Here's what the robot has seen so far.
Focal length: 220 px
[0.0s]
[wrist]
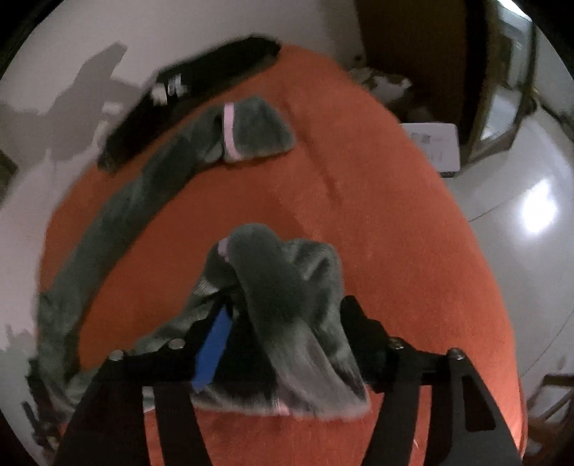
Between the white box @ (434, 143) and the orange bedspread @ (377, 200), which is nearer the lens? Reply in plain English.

Should be the orange bedspread.

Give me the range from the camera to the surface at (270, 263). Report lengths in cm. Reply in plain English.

It's roughly 12.8 centimeters from the lens.

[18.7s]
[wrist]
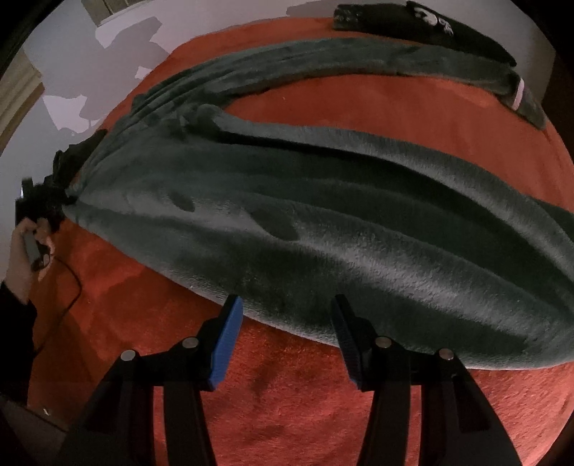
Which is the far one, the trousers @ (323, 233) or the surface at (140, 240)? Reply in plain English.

The surface at (140, 240), by depth.

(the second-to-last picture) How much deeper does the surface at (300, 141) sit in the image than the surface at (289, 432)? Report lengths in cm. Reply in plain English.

By about 12.1 centimeters.

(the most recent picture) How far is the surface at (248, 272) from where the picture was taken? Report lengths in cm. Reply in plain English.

Around 14.8 centimeters.

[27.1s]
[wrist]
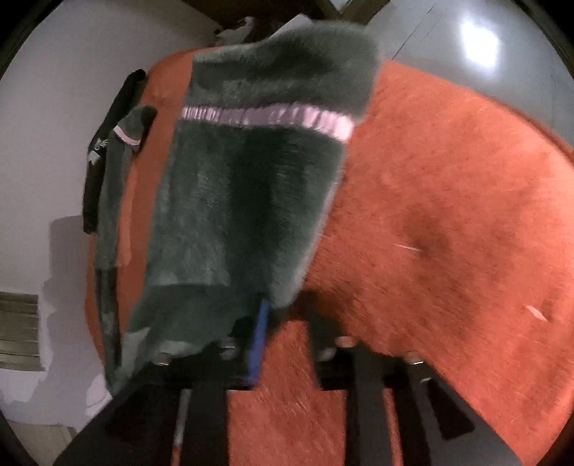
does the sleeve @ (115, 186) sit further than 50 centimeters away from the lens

no

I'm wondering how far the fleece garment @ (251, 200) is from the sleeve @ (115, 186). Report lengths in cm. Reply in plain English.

Roughly 37.1 centimeters.

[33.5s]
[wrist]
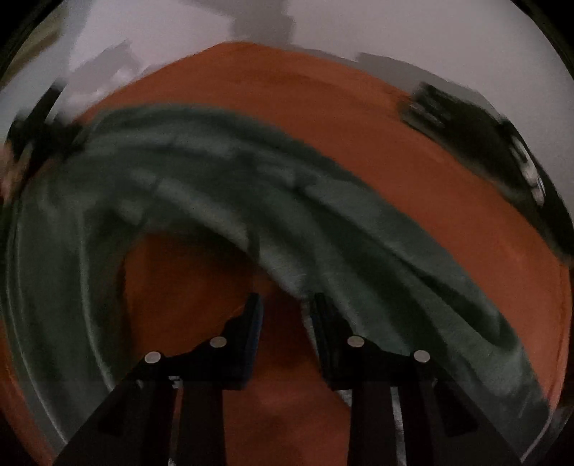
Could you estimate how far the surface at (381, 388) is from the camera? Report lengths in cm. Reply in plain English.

Somewhere near 5.3 centimeters.

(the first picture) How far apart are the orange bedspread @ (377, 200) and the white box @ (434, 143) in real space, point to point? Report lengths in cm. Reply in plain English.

~48.9 centimeters

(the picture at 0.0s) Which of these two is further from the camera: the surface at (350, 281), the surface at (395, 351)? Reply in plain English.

The surface at (350, 281) is deeper.

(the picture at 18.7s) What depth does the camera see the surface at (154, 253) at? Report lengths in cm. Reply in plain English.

Estimated at 17.5 centimeters.

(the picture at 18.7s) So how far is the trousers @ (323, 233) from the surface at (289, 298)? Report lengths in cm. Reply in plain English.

Roughly 4.5 centimeters.

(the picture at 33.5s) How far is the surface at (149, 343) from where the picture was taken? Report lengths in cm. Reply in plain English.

Somewhere near 11.7 centimeters.

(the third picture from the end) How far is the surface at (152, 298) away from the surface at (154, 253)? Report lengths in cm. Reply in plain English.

Approximately 4.2 centimeters.

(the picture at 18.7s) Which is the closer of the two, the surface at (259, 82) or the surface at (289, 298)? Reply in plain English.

The surface at (289, 298) is closest.

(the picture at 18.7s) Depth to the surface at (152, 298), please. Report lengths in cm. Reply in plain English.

That's 17.2 centimeters.

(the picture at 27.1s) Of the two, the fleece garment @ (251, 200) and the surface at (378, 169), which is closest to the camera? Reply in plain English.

The surface at (378, 169), by the look of it.

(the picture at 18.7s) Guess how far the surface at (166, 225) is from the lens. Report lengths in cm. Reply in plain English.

Maybe 18.6 centimeters.

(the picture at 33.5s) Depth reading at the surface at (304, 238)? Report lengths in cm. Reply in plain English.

I'd estimate 14.9 centimeters.

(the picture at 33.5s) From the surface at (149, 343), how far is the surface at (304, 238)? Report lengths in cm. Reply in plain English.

About 13.1 centimeters, straight-line.

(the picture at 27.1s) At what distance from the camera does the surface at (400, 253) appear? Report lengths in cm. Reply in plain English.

It's about 11.6 centimeters away.

